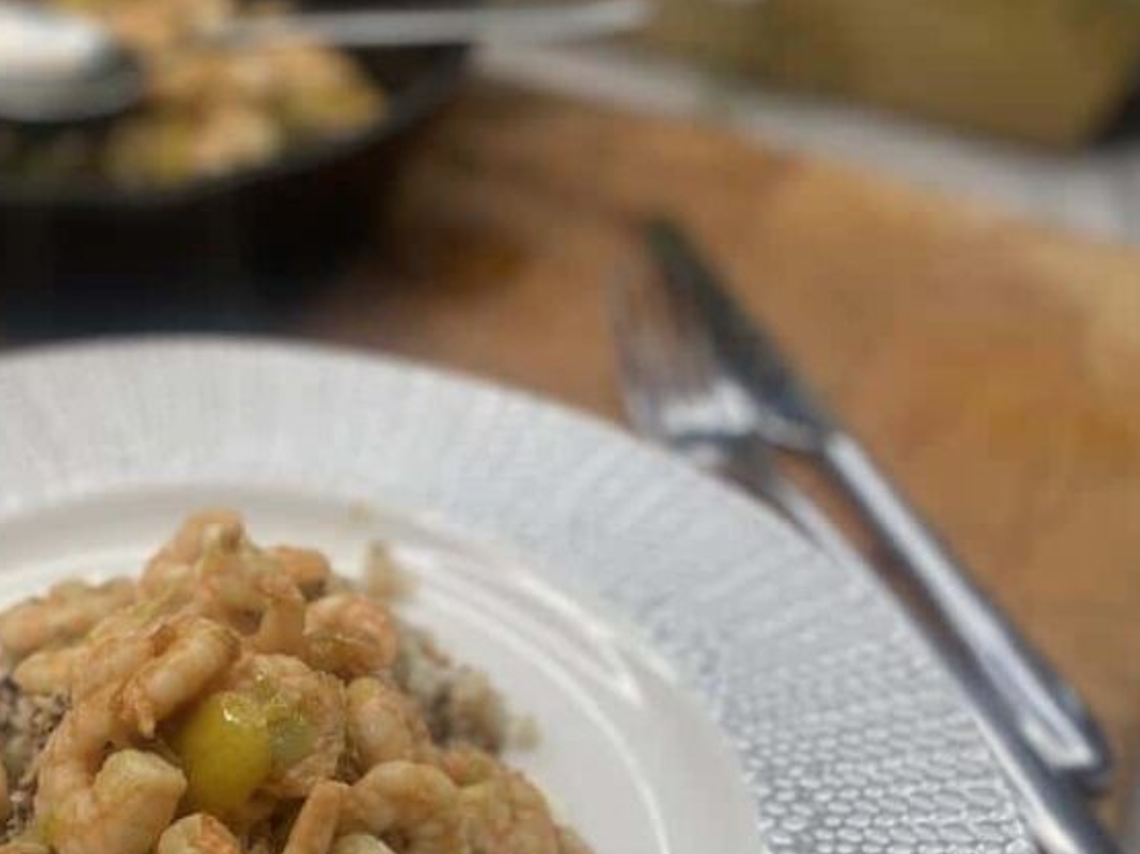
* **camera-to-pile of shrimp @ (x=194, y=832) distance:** 426 mm
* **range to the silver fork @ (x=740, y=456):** 576 mm
